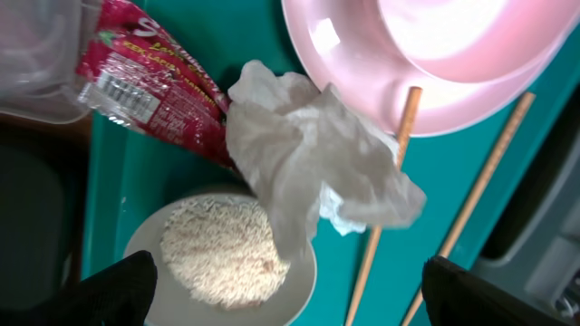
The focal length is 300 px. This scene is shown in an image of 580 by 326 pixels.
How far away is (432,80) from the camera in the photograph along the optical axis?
0.197 metres

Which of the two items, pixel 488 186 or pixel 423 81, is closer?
pixel 423 81

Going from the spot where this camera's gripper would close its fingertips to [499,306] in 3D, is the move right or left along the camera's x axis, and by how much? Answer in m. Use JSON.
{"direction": "right", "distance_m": 0.046}

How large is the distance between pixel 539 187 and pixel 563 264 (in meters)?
0.055

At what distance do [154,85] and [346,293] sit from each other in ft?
0.749

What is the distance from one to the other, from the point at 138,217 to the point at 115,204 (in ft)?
0.060

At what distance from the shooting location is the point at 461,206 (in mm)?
247

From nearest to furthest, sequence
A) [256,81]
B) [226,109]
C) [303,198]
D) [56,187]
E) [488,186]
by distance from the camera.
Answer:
[303,198]
[256,81]
[226,109]
[56,187]
[488,186]

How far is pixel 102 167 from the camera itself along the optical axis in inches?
7.44

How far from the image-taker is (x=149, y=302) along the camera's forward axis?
92 mm

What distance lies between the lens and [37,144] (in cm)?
18.5

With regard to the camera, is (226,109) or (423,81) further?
(423,81)

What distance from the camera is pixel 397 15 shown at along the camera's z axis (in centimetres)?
18.1

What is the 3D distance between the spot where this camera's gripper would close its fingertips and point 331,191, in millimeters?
36

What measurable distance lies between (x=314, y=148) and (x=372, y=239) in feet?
0.450

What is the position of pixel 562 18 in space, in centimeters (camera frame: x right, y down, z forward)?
(13.9, -7.5, 15.0)

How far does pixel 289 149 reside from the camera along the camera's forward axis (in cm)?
12.0

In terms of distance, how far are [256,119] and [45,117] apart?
0.148 metres

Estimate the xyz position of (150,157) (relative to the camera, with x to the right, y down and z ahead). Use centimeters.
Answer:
(-9.6, -0.5, 20.0)

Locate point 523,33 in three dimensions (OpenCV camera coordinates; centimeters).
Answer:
(12.7, -7.2, 16.0)

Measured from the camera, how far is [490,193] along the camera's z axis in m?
0.239

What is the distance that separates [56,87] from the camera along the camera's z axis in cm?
17.6

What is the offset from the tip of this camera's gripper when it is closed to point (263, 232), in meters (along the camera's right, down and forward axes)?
(-0.020, 0.018, 0.129)

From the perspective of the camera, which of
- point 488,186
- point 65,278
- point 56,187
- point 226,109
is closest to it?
point 226,109

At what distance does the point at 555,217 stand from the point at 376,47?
17.9 cm

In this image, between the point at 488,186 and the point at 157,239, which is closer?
the point at 157,239

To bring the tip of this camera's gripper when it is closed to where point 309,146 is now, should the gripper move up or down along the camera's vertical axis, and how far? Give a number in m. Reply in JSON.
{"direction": "up", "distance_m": 0.041}
